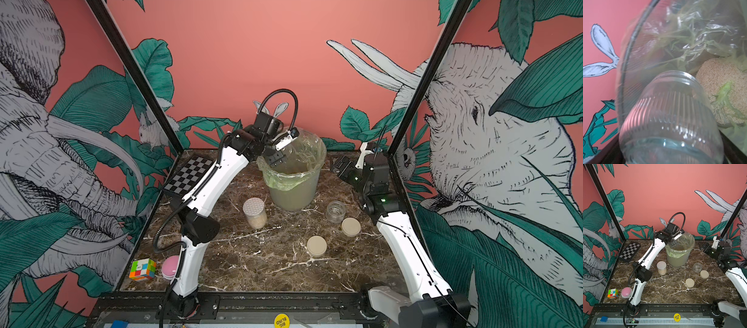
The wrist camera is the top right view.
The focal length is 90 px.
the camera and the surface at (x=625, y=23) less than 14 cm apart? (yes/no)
No
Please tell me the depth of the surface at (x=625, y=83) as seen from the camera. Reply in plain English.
Along the camera's viewing axis, the surface at (x=625, y=83) is 14.4 cm out.
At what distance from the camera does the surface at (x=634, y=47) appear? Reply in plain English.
Relative to the camera, the surface at (x=634, y=47) sits at a depth of 13.7 cm.
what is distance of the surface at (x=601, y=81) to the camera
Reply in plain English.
The distance from the camera to the surface at (x=601, y=81) is 34.1 cm.
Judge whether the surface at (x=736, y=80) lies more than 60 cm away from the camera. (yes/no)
No
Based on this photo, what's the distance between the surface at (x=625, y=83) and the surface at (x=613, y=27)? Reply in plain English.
The distance from the surface at (x=625, y=83) to the surface at (x=613, y=27) is 23.4 cm.
